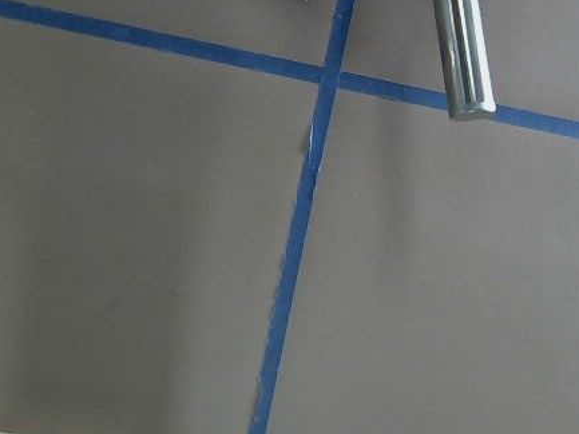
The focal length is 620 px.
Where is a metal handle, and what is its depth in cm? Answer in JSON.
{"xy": [463, 55], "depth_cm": 24.9}
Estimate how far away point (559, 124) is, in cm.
36.8
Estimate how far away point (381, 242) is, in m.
0.358
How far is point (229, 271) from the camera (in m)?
0.350
